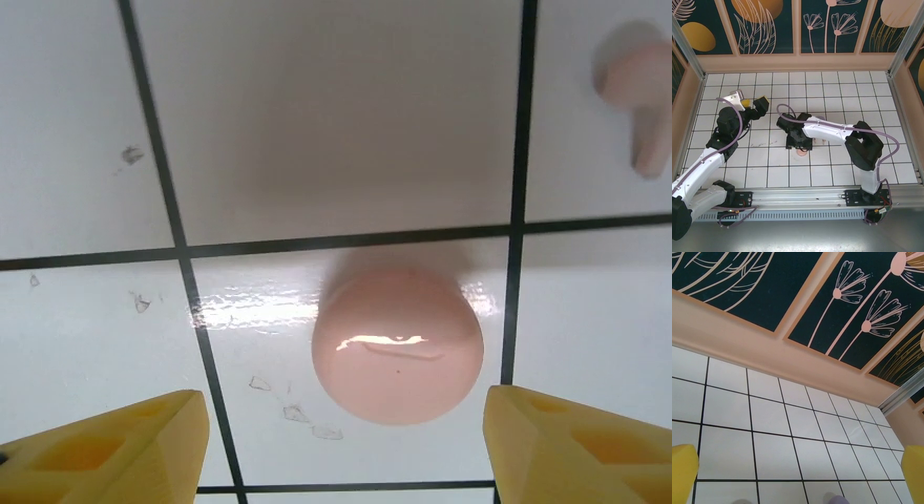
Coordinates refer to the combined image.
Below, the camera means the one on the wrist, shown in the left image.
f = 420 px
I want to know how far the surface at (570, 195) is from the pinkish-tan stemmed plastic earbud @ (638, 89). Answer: ~1.2 in
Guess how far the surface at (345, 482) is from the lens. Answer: ~6.2 in
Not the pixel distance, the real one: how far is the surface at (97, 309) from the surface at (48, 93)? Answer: ~2.6 in
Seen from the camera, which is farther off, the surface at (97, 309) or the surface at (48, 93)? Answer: the surface at (97, 309)
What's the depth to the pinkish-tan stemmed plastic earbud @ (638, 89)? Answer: ~4.1 in
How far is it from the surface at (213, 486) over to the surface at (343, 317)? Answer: ~3.9 in
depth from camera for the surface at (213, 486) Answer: ~6.4 in
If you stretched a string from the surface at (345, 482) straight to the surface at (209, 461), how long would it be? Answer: ~2.1 in
